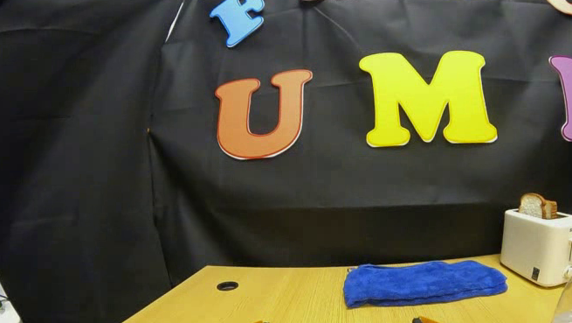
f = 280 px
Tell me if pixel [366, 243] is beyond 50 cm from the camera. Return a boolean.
True
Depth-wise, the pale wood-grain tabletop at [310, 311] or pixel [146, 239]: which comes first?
pale wood-grain tabletop at [310, 311]
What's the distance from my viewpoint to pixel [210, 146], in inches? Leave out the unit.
31.6
